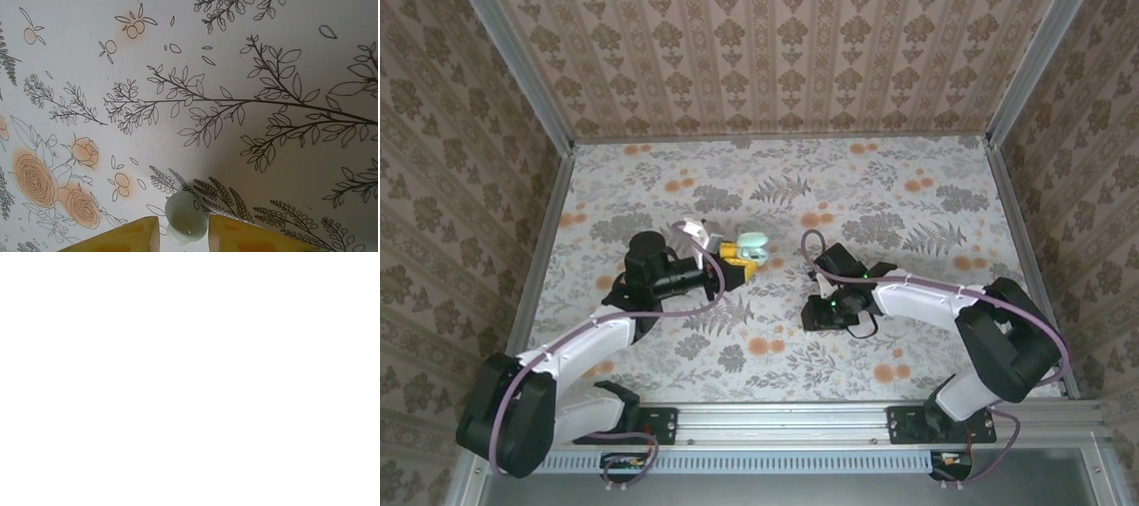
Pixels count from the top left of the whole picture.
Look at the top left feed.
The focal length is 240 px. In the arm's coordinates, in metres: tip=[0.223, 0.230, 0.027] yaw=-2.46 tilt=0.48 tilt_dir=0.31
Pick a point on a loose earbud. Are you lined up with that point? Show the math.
Loose earbud: at (185, 217)
Where the gripper would land: (193, 213)
Offset right in the picture ≈ -0.003 m
Offset up in the picture ≈ -0.002 m
Picture right, in the arm's axes = (cos(yaw), sin(yaw)) = (cos(-2.46), sin(-2.46)) = (-0.777, -0.630)
Picture up, in the arm's axes = (-sin(yaw), cos(yaw)) = (0.630, -0.777)
Move = offset right · picture right + offset up · picture up = -0.003 · (-0.777, -0.630) + (-0.002) · (0.630, -0.777) = (0.001, 0.003) m
Goal = tip + move = (0.223, 0.230) + (0.001, 0.003) = (0.224, 0.233) m
Distance to move = √(0.001² + 0.003²) = 0.003 m
Lined up (within 0.02 m)? 0.003 < 0.02, so yes
